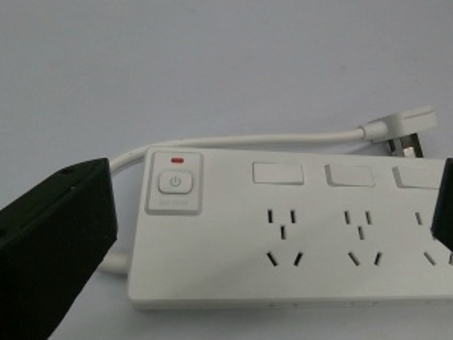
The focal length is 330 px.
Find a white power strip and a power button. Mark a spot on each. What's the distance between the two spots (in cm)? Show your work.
White power strip: pixel (272, 229), depth: about 17.5 cm
Power button: pixel (175, 178), depth: about 18.0 cm
Gap in the image plane: about 5.9 cm
Depth gap = 18.0 - 17.5 = 0.5 cm
Total distance = sqrt(gap in the image plane^2 + depth gap^2) = sqrt(5.9^2 + 0.5^2) = 5.9 cm
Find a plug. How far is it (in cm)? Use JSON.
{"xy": [405, 123], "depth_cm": 21.2}
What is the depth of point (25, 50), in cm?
24.5
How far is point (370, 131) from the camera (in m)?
0.220
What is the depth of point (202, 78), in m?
0.254
